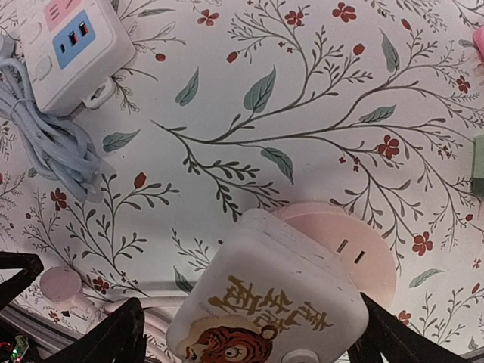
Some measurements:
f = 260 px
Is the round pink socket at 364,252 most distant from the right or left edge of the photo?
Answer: left
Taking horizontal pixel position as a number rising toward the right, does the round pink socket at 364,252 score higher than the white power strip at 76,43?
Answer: yes
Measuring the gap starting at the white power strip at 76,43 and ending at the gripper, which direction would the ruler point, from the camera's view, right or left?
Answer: right
